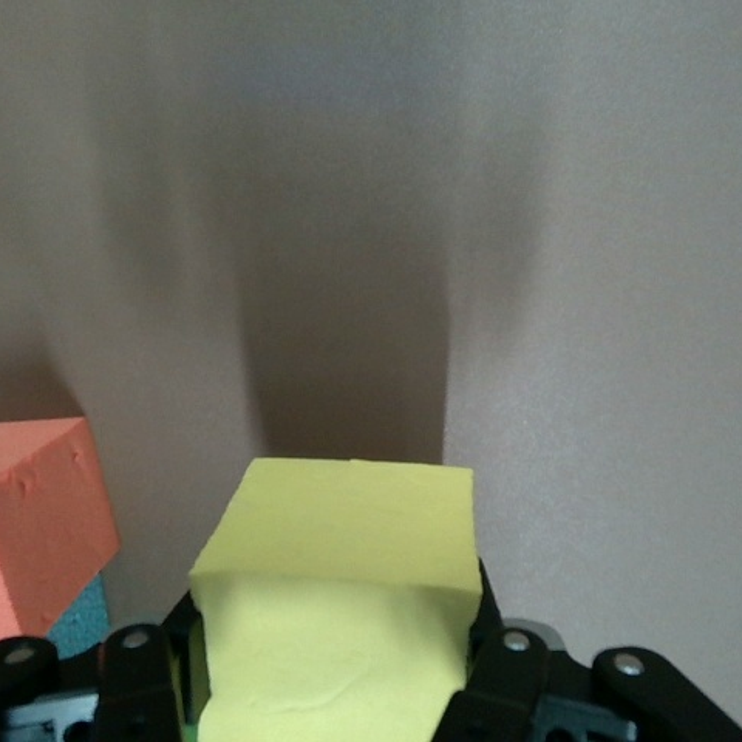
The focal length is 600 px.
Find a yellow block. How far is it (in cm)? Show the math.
Pixel: (337, 572)
Edge pixels: (195, 600), (478, 600)
Apparent size = 478 − 195 = 283 px
Actual size ≈ 5.9 cm
Distance from the camera = focal length × actual size ÷ apparent size = 600 × 5.9 ÷ 283 = 12.5 cm
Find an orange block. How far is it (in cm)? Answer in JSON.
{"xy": [0, 529], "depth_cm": 18.7}
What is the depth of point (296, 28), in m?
0.186
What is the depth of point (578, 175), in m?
0.190
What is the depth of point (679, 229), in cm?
19.2
